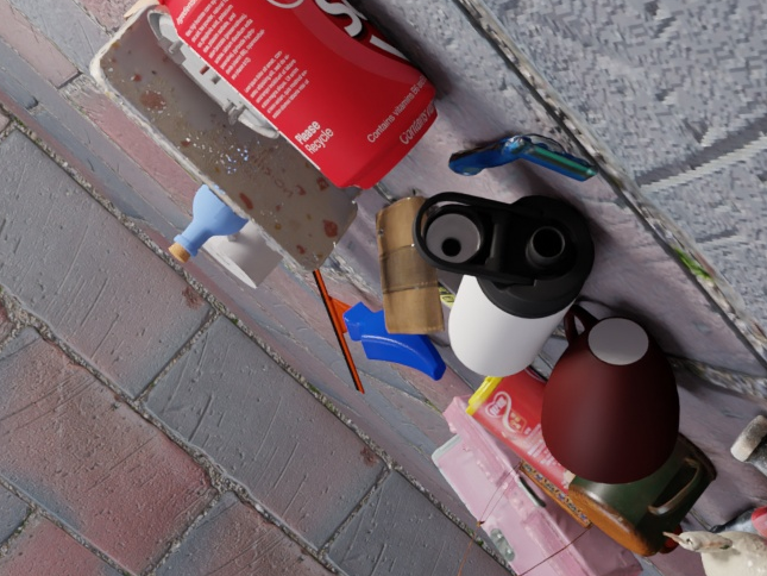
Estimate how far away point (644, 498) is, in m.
0.774
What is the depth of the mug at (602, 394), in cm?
67.6
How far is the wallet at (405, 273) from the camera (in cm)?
81.2
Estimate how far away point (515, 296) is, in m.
0.638
